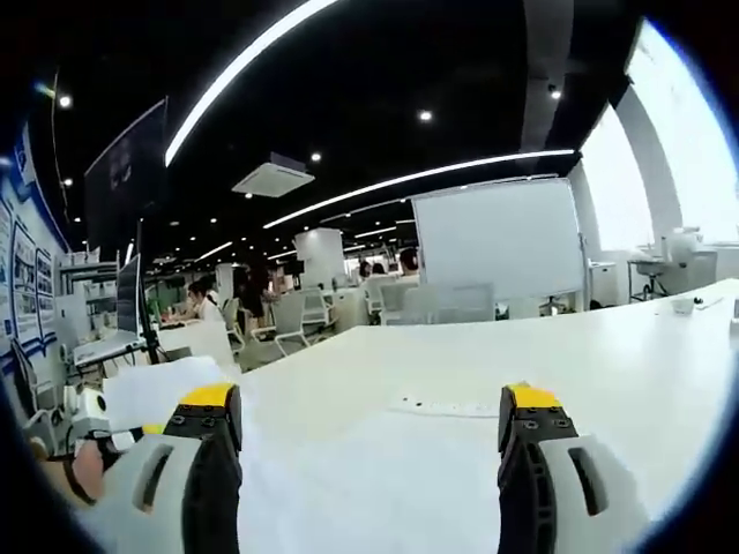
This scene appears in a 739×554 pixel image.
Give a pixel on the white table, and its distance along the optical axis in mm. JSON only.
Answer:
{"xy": [462, 381], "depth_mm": 449}

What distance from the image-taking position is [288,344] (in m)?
2.081

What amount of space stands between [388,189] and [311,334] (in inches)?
121.69

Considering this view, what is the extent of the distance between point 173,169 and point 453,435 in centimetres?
396.5

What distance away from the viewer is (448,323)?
104.3cm

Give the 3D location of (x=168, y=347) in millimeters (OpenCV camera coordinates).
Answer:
(-1579, 529, 1362)

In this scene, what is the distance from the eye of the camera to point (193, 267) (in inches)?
197.38

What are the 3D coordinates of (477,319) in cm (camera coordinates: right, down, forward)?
(45.2, 16.3, 94.7)

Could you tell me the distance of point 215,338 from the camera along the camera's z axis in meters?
1.762

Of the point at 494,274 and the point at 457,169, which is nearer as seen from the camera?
the point at 494,274

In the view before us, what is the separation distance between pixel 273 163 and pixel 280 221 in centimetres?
226.9

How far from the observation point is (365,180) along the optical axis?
4.185m

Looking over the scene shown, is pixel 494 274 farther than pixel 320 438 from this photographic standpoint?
Yes

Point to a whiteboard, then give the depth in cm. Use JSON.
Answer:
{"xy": [497, 237], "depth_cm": 108.8}

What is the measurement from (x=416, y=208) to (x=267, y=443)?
1193mm

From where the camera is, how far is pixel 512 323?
779 millimetres

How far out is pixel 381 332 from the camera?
3.225 feet

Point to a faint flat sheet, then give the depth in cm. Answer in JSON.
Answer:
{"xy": [445, 406], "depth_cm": 36.7}

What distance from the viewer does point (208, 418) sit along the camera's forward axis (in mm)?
72

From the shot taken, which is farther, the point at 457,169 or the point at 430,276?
the point at 457,169
